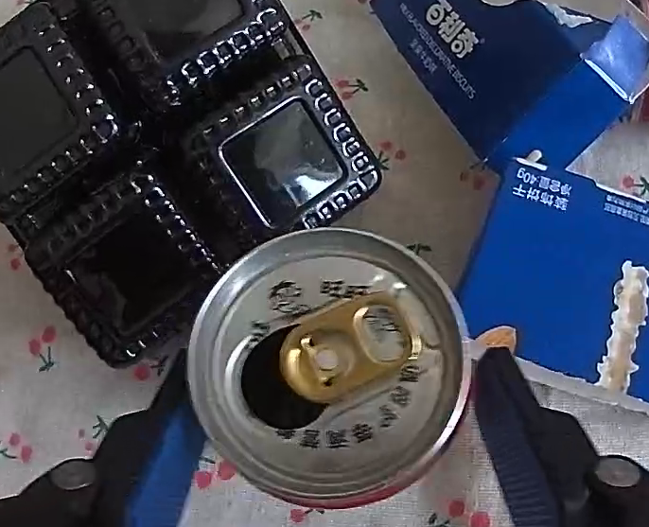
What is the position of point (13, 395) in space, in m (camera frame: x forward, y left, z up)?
(0.197, 0.118, -0.052)

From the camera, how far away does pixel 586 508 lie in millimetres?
73

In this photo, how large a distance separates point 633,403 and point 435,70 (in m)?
0.125

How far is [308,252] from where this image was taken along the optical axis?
0.359 ft

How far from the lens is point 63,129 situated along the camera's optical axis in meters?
0.143

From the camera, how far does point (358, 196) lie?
0.170 metres

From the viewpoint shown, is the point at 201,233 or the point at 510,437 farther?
the point at 201,233

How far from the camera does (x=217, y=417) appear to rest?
0.330 feet

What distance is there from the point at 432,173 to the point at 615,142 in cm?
6.9

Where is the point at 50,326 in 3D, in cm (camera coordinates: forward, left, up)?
(20.4, 10.4, -2.6)

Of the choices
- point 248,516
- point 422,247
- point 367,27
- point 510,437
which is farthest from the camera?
point 367,27

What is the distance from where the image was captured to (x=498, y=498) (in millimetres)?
154

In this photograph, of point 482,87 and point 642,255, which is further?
point 482,87

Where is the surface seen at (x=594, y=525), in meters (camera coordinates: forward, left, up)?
(0.070, -0.037, -0.038)

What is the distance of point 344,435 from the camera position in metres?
0.098

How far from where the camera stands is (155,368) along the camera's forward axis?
192mm

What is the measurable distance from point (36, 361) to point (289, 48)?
146 mm

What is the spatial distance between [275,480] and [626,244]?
0.116 metres

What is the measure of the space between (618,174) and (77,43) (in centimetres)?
17.9

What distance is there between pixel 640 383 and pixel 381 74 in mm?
149

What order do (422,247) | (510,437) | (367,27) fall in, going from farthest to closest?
(367,27) → (422,247) → (510,437)

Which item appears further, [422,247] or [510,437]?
[422,247]

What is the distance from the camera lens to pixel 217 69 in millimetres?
150
